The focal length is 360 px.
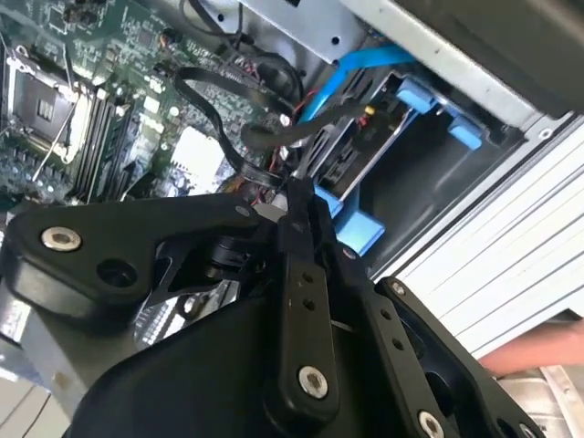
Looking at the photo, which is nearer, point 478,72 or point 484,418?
point 484,418

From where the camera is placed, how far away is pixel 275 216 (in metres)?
0.128

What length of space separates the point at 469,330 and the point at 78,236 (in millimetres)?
495

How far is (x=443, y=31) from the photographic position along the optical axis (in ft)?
0.466

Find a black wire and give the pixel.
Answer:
(260, 140)

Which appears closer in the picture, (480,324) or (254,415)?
(254,415)

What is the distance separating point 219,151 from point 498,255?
0.317 metres

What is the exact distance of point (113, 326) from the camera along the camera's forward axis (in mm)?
69

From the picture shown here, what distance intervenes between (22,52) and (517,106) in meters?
0.406

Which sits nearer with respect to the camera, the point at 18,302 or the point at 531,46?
the point at 18,302

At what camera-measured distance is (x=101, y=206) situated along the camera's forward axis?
0.083m

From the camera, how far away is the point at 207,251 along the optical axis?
0.352ft

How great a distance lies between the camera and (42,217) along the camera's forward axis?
0.237ft

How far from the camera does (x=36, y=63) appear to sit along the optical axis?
33.4 centimetres

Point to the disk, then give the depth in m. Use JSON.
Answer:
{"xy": [365, 137], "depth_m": 0.187}

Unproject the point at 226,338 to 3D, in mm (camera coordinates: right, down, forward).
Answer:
(-13, 25, 74)

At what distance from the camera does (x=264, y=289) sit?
0.099m

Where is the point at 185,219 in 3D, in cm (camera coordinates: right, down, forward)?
(-2.7, 0.1, 9.4)

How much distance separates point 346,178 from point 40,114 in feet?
1.125
